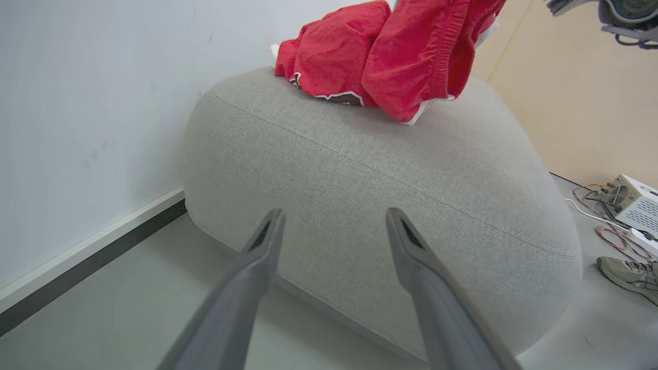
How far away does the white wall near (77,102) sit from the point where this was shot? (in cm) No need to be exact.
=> 30 centimetres.
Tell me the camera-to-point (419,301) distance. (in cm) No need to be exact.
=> 8 centimetres.
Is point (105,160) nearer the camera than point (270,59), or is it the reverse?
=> Point (105,160).
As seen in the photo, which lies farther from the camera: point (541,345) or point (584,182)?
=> Point (584,182).
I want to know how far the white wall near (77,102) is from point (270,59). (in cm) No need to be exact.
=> 42 centimetres.
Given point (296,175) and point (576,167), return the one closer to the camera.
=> Point (296,175).
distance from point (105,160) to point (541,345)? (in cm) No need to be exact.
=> 93 centimetres.
